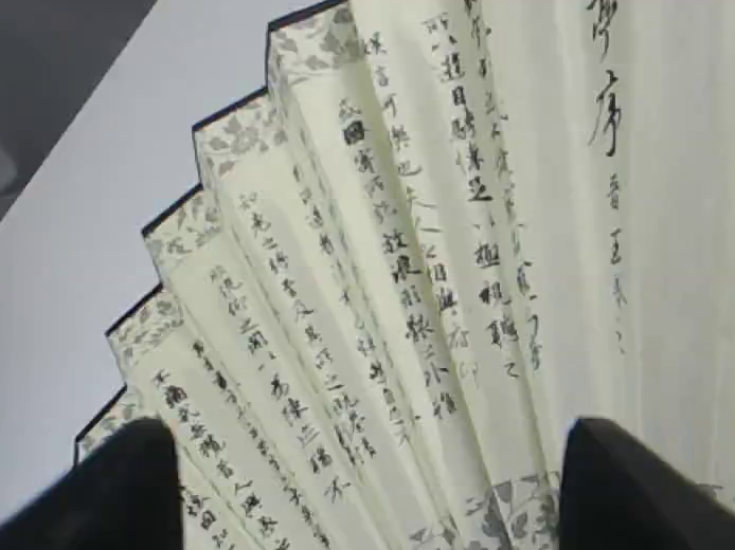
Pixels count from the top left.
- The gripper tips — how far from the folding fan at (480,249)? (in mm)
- ~162 millimeters
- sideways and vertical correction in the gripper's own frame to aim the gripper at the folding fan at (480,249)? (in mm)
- right by 34 millimeters, down by 22 millimeters
